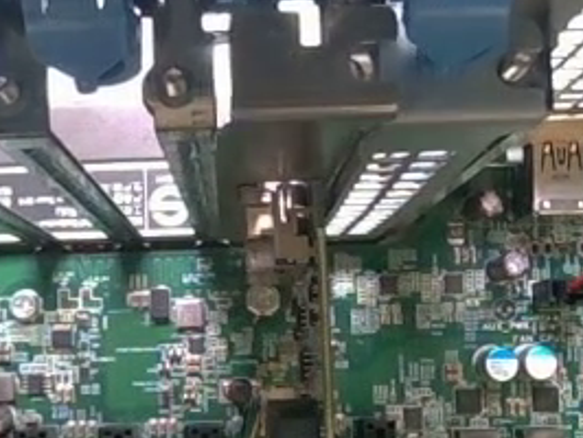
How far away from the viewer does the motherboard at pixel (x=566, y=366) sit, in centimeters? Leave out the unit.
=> 21.4
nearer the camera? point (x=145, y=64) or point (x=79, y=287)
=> point (x=145, y=64)
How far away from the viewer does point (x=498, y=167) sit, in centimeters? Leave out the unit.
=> 21.1
